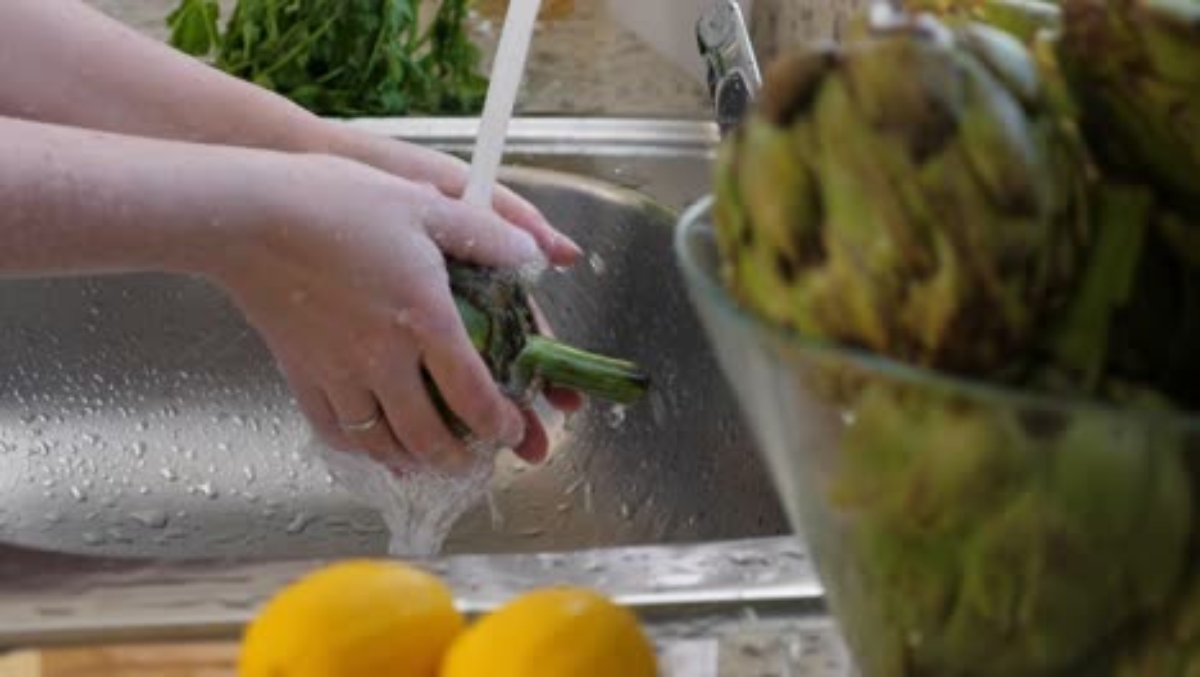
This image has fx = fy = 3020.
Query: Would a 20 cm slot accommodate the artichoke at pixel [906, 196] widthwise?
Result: Yes.
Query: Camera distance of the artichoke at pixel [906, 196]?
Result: 76.9 cm.
